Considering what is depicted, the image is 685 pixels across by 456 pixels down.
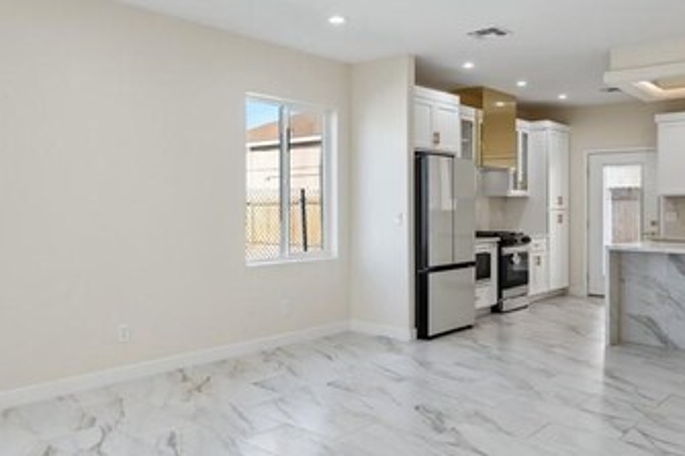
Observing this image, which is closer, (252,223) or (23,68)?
(23,68)

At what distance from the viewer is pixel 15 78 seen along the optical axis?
12.2 ft

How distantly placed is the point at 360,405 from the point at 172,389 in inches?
52.0

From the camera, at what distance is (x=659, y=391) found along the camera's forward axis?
4.40 meters

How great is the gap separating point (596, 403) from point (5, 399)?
12.4ft

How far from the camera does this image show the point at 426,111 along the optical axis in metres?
6.16

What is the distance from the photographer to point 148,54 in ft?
14.6

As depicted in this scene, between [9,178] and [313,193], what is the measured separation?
115 inches

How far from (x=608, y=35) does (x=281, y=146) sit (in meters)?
3.01

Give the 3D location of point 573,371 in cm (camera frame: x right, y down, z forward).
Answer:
(180, 112, 491)

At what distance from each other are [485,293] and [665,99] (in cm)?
311

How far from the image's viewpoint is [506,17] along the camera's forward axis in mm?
4690

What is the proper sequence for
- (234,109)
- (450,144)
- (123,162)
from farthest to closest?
(450,144), (234,109), (123,162)

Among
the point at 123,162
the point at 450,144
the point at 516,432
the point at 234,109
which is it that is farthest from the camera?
the point at 450,144

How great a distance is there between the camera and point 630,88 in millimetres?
6093

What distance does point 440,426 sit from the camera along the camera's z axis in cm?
365

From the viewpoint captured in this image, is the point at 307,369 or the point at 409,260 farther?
the point at 409,260

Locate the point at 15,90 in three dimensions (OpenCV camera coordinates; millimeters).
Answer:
(-2091, -875, 3722)

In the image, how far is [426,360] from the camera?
5.16m

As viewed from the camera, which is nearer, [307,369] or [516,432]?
[516,432]

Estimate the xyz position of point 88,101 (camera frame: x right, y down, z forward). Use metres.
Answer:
(-1.77, -0.88, 4.09)

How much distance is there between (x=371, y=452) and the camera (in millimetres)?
3239

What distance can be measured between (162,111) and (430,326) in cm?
321
